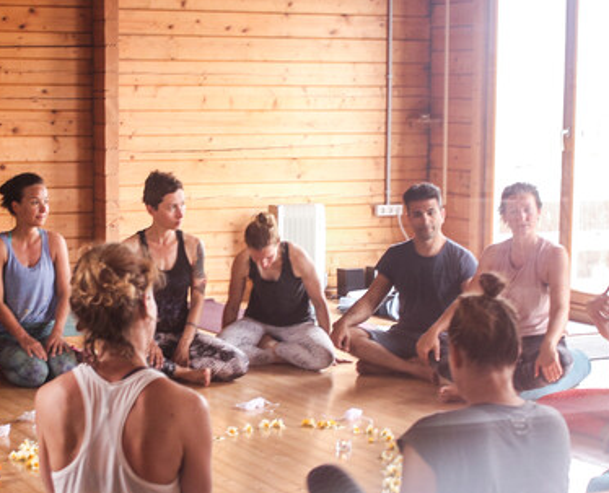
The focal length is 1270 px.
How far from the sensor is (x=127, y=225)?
6794 millimetres

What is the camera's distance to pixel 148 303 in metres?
2.22

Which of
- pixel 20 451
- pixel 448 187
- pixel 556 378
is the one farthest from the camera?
pixel 448 187

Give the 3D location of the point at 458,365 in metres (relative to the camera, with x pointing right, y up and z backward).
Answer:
(0.19, -0.15, -1.56)

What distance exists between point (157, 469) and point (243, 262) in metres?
2.98

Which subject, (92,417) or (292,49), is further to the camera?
(292,49)

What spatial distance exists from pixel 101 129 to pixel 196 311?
203 cm

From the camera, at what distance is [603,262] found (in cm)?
145

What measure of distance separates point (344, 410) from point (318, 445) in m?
0.28

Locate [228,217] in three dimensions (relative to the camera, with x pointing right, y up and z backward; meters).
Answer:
(-0.42, 0.16, -7.08)

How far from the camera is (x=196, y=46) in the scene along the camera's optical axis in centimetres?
698

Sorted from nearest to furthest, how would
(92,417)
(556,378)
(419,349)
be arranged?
1. (556,378)
2. (92,417)
3. (419,349)

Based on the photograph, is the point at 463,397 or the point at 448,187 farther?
the point at 448,187

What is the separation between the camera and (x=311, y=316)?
5129mm

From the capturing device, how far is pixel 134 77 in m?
6.83

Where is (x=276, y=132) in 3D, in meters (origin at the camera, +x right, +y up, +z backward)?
(-0.16, 0.64, -7.20)

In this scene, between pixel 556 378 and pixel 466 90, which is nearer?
pixel 556 378

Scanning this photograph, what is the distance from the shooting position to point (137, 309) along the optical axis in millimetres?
2150

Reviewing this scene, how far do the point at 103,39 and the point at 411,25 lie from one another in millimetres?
1871

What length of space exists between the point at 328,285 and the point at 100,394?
16.9 ft

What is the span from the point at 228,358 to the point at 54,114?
93.1 inches

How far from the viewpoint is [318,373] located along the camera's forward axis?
493 cm

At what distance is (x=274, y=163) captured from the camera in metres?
7.20
